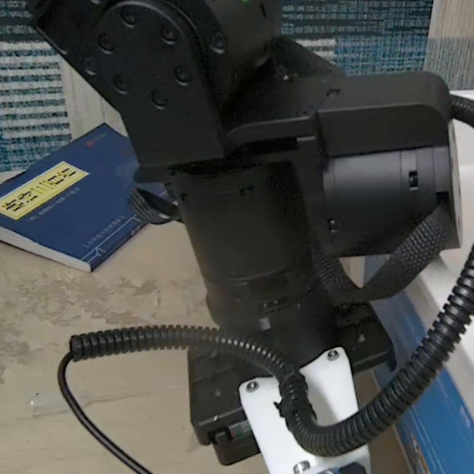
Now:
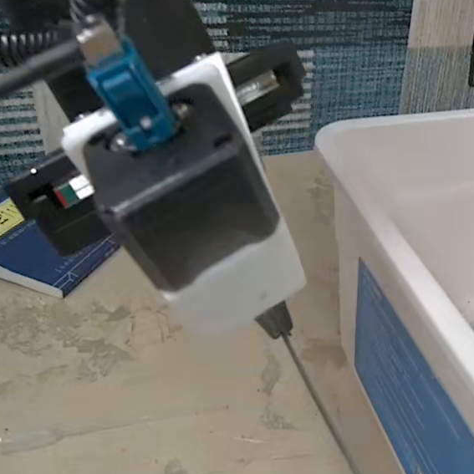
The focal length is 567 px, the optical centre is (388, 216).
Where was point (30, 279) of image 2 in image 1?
[59, 253]
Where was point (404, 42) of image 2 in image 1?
[424, 32]
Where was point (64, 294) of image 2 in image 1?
[92, 268]
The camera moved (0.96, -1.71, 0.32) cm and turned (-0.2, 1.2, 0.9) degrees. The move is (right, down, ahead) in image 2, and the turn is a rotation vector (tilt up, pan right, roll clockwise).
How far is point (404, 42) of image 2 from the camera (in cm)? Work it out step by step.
Match in image 1: (424, 32)
Lens distortion: small, but non-square pixels can throw off triangulation
Depth by eye: about 79.8 cm
